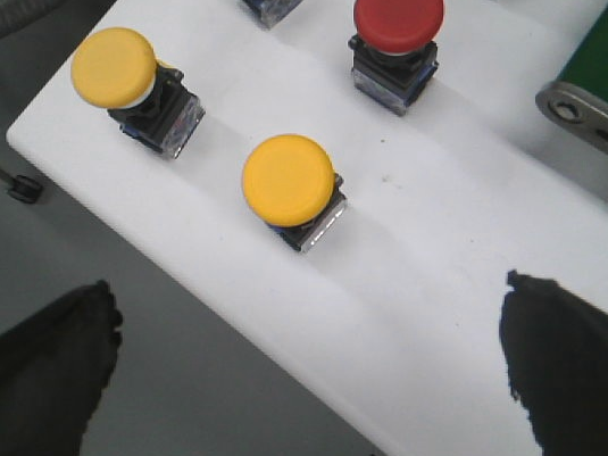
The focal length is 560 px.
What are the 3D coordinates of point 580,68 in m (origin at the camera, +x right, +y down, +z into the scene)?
(0.113, -0.065, 0.224)

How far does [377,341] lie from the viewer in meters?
0.28

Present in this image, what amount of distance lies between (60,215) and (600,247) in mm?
1051

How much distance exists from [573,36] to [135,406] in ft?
3.18

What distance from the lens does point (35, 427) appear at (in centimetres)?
7.8

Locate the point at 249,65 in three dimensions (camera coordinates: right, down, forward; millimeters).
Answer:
(-31, -94, 316)

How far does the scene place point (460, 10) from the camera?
306 mm

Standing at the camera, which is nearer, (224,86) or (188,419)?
(224,86)

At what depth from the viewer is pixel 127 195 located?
310 millimetres

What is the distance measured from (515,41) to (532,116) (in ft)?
0.14

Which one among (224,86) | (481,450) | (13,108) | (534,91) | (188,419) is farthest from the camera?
(13,108)

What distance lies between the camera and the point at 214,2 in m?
0.33

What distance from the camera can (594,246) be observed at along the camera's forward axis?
0.28m

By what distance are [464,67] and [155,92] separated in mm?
164

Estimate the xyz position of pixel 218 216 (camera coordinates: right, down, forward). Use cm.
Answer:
(-4.6, -0.6, 30.1)

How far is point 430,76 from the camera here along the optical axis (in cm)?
28.1

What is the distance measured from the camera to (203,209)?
0.993 feet

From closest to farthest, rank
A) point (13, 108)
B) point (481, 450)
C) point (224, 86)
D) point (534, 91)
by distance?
point (481, 450)
point (534, 91)
point (224, 86)
point (13, 108)

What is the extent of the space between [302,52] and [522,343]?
9.78 inches

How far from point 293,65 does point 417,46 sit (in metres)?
0.10

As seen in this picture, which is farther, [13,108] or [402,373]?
[13,108]

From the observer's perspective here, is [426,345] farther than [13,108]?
No

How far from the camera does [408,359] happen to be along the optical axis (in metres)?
0.28
